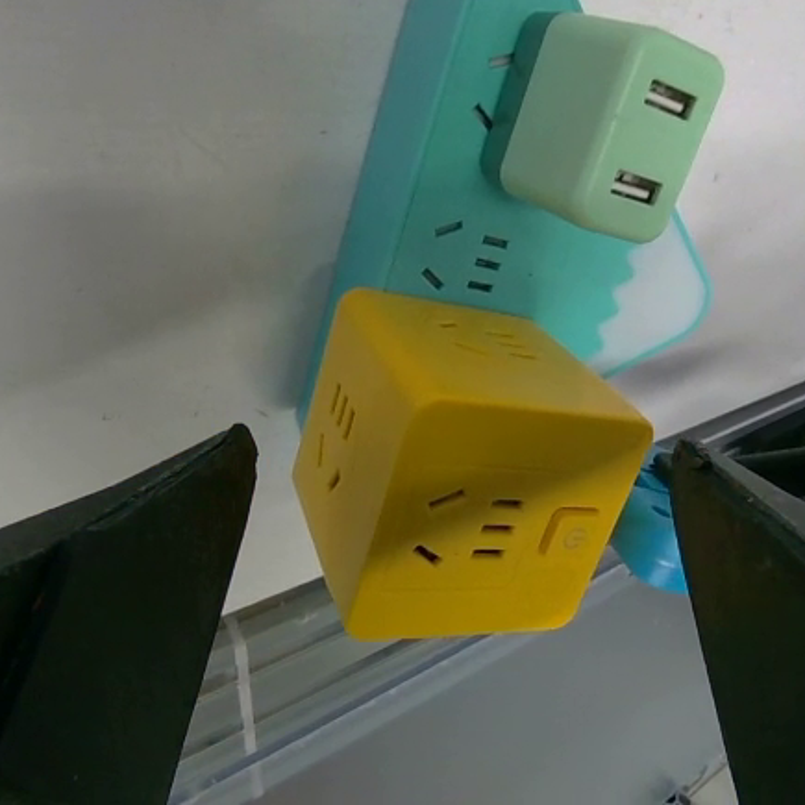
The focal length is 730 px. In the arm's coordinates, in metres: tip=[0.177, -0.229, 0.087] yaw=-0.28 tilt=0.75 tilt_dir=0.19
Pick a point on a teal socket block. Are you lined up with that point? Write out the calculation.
Teal socket block: pixel (609, 100)
Spot straight below the gripper: (460, 451)
Gap right in the image ~ 0.039 m
Gap up in the image ~ 0.064 m
Image right, in the arm's axes = (cos(yaw), sin(yaw)) = (cos(-0.28), sin(-0.28)) = (0.961, -0.276)
Image up, in the arm's axes = (-sin(yaw), cos(yaw)) = (0.276, 0.961)
Move = gap right * image right + gap up * image up = 0.039 * (0.961, -0.276) + 0.064 * (0.276, 0.961) = (0.055, 0.051) m
Target = tip + move = (0.177, -0.229) + (0.055, 0.051) = (0.232, -0.178) m
Length of the move = sqrt(0.055**2 + 0.051**2) = 0.075 m
Lined up (within 0.02 m)? 0.075 >= 0.02, so no
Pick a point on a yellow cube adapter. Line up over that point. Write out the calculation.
Yellow cube adapter: pixel (469, 461)
Spot straight below the gripper: (460, 451)
Gap right in the image ~ -0.002 m
Gap up in the image ~ 0.003 m
Image right, in the arm's axes = (cos(yaw), sin(yaw)) = (cos(-0.28), sin(-0.28)) = (0.961, -0.276)
Image up, in the arm's axes = (-sin(yaw), cos(yaw)) = (0.276, 0.961)
Move = gap right * image right + gap up * image up = -0.002 * (0.961, -0.276) + 0.003 * (0.276, 0.961) = (-0.001, 0.003) m
Target = tip + move = (0.177, -0.229) + (-0.001, 0.003) = (0.176, -0.226) m
Length of the move = sqrt((-0.001)**2 + 0.003**2) = 0.003 m
Already lined up (within 0.02 m)? 0.003 < 0.02, so yes
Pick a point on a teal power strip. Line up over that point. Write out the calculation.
Teal power strip: pixel (432, 232)
Spot straight below the gripper: (460, 451)
Gap right in the image ~ 0.028 m, ignoring height (the point only appears left of the landing spot because of the viewpoint)
Gap up in the image ~ 0.026 m
Image right, in the arm's axes = (cos(yaw), sin(yaw)) = (cos(-0.28), sin(-0.28)) = (0.961, -0.276)
Image up, in the arm's axes = (-sin(yaw), cos(yaw)) = (0.276, 0.961)
Move = gap right * image right + gap up * image up = 0.028 * (0.961, -0.276) + 0.026 * (0.276, 0.961) = (0.034, 0.017) m
Target = tip + move = (0.177, -0.229) + (0.034, 0.017) = (0.211, -0.212) m
Length of the move = sqrt(0.034**2 + 0.017**2) = 0.038 m
Already lined up (within 0.02 m)? 0.038 >= 0.02, so no
